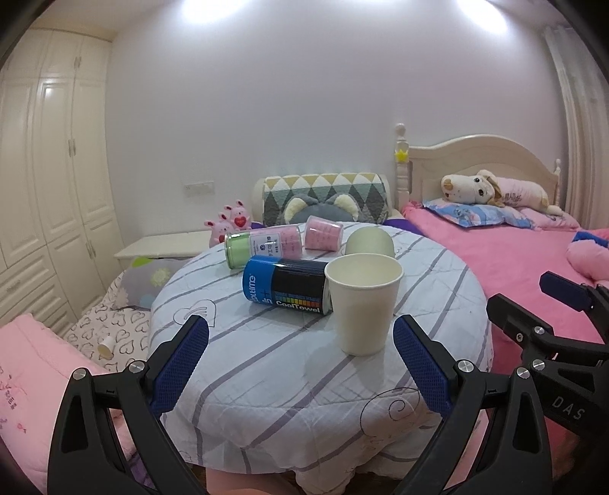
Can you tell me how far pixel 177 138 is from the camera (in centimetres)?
130.4

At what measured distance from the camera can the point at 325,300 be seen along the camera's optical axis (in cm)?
26.0

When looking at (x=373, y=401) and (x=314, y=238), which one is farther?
(x=314, y=238)

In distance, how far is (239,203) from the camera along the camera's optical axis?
1.075 meters

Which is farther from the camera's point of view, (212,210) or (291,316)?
(212,210)

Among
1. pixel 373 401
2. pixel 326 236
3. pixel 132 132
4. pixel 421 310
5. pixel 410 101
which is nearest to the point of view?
pixel 373 401

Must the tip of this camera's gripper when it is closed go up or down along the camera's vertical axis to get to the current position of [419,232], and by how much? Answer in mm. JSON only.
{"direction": "up", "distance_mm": 113}

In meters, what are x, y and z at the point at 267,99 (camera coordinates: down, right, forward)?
(-0.886, -0.190, 1.172)

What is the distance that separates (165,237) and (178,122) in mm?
827

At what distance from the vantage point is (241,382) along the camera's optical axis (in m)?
0.188

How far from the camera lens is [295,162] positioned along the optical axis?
1.317 meters

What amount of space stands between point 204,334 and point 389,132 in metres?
1.420

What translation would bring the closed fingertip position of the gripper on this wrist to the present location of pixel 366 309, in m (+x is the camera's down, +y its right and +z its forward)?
(0.014, 0.055, 0.052)

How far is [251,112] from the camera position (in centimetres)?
121.2

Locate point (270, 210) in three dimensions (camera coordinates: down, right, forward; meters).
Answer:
(-0.208, -0.151, 1.218)

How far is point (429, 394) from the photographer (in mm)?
66

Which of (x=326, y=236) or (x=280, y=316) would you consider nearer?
(x=280, y=316)

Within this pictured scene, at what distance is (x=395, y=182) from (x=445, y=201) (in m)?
0.332

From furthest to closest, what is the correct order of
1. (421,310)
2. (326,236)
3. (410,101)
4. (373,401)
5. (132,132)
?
(132,132) → (410,101) → (326,236) → (421,310) → (373,401)

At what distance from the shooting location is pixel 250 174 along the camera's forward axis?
1.373 metres

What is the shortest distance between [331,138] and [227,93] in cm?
70.4

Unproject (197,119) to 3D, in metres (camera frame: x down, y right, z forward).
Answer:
(-0.842, -0.657, 1.244)

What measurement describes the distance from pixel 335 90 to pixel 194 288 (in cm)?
129.5

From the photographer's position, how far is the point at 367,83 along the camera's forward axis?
1.070 m

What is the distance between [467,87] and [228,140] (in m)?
1.628

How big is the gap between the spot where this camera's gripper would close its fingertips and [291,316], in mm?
157

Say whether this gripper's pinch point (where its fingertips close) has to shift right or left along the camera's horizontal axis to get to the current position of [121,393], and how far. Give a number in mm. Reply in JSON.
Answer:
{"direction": "left", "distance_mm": 56}
